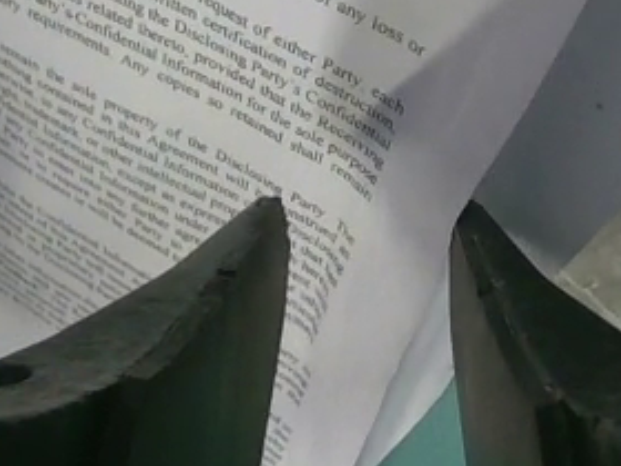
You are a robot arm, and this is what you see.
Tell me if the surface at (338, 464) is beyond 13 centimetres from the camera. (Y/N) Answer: Y
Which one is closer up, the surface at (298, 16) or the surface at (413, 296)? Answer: The nearer one is the surface at (298, 16).
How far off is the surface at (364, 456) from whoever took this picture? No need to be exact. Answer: Approximately 23 centimetres.
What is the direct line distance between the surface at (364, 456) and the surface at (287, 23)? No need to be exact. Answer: approx 12 centimetres
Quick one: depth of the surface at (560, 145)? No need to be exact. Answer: Maybe 14 centimetres.
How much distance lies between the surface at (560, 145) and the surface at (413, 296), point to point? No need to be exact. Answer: 5 centimetres or so.
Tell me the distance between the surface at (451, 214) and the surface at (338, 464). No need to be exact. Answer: Estimated: 10 centimetres.
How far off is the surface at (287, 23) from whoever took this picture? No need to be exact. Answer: That's 15 centimetres.
